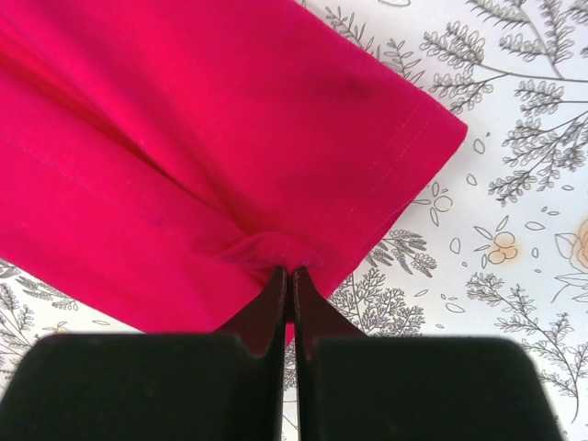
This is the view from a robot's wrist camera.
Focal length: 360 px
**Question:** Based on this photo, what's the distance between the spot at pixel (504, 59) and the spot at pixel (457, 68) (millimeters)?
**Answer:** ~18 mm

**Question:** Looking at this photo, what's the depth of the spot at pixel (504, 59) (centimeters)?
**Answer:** It's about 14.0 cm away.

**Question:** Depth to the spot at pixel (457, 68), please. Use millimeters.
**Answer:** 143 mm.

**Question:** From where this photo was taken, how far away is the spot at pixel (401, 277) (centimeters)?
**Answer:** That's 18.8 cm.

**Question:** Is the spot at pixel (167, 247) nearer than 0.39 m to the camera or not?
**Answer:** yes

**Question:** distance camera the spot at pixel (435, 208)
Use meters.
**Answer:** Close to 0.169 m.

